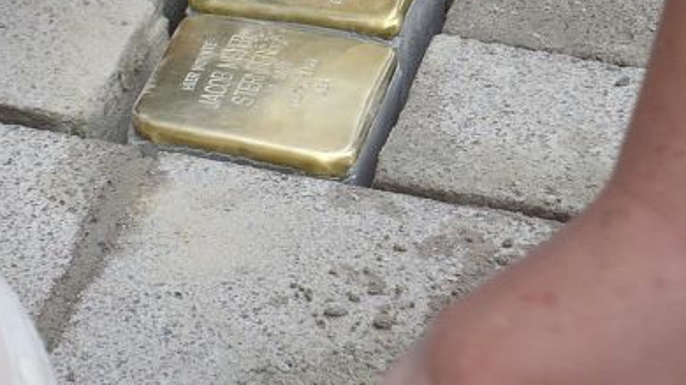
Can you estimate how long the engraved brass plate at (x=266, y=94) is (mm)?

Around 93 millimetres

Report the depth value at the gray paving stone at (x=271, y=278). Answer in mm.

Around 1000 millimetres

Give me the depth of the pair of brass plaques at (x=289, y=37). Answer in mm.

Around 1112 millimetres

